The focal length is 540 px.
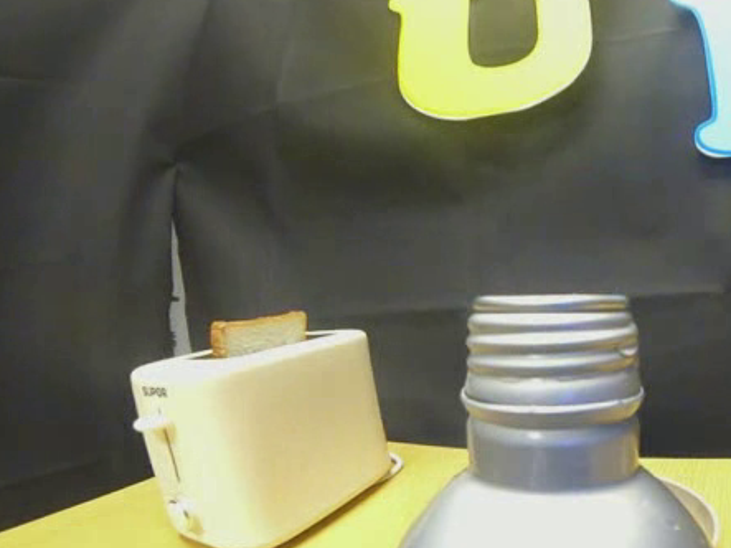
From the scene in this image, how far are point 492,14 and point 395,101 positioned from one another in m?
0.20

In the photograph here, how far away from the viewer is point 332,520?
0.40 m

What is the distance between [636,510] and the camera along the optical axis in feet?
0.22

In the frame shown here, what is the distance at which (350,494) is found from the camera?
445mm

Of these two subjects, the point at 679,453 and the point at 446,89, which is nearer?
the point at 679,453

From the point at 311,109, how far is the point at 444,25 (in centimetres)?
25.9

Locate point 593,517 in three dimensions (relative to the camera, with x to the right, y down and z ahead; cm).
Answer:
(3.2, 4.2, 6.8)

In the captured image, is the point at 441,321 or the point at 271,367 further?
the point at 441,321

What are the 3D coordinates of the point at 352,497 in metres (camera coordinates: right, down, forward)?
(-0.023, 0.220, 0.443)

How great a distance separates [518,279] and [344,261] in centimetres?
27.0

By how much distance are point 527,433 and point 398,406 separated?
66.7 cm

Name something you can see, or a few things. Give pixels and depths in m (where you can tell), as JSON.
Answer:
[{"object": "cup", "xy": [698, 507]}, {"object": "cream toaster", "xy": [263, 439], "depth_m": 0.390}]

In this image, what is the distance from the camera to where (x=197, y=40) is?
1133 mm

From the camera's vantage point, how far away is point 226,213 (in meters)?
0.96

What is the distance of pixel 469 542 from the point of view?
0.241 feet

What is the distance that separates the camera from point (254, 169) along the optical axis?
922mm

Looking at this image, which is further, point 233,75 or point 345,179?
point 233,75

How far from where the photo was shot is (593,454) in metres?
0.07
